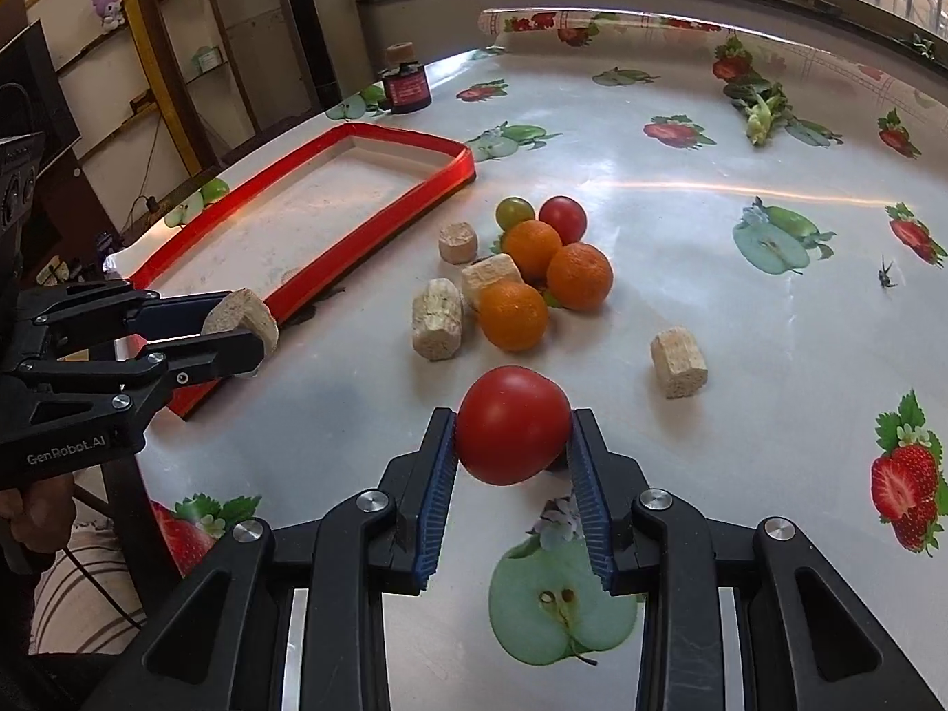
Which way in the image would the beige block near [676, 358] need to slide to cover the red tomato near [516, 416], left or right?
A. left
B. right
A.
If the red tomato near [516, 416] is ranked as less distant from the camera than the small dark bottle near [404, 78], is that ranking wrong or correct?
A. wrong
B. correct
B.
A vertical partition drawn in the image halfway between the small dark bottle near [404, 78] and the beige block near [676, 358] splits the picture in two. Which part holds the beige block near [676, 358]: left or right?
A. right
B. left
A.
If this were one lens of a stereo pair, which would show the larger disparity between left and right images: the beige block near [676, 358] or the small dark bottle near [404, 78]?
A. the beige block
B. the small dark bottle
A.
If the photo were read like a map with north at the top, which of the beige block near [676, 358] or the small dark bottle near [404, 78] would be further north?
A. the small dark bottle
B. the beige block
A.
